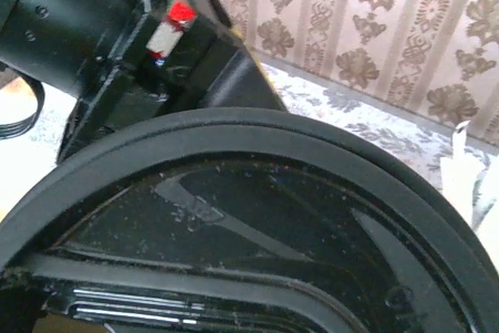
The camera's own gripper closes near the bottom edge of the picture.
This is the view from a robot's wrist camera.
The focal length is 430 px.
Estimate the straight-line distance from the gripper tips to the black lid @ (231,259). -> 1.0 in from the fingertips.
